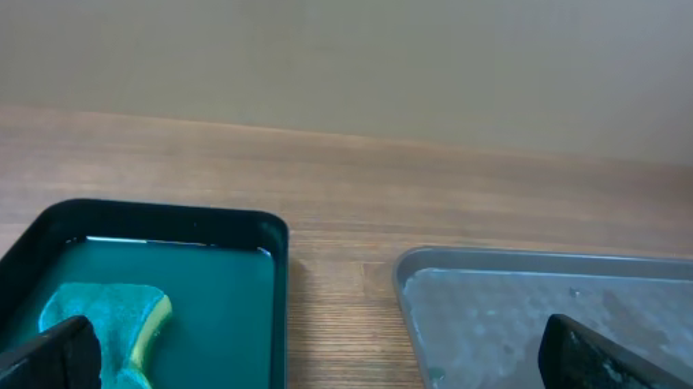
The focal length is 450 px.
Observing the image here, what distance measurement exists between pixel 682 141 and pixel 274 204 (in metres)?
0.64

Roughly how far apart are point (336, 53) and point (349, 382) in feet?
1.34

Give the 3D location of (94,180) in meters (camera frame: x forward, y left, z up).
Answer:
(0.442, 0.260, 0.014)

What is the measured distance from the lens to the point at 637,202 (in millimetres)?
579

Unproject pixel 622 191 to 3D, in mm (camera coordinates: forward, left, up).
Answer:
(601, -362, 4)

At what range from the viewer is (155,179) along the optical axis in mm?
459

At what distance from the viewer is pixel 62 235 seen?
1.116ft

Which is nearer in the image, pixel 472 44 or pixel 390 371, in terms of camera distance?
pixel 390 371

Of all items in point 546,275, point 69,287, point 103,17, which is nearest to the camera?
point 69,287

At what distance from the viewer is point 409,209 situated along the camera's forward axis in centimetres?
48.5

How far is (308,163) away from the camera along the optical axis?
1.779 feet

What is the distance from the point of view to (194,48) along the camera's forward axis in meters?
0.54

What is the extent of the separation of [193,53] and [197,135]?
0.338ft

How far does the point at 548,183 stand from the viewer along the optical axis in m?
0.59

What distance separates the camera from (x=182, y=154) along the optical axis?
1.686 feet

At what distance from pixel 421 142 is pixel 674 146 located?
1.300 feet

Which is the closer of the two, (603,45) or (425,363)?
(425,363)

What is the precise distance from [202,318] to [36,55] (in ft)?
1.46

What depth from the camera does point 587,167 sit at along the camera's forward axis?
2.134ft

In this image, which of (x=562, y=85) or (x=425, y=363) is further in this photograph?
(x=562, y=85)

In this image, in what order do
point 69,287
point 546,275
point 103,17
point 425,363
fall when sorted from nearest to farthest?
1. point 69,287
2. point 425,363
3. point 546,275
4. point 103,17

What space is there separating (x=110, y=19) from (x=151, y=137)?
14.8cm

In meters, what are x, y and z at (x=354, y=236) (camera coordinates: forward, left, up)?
(0.426, -0.007, -0.040)
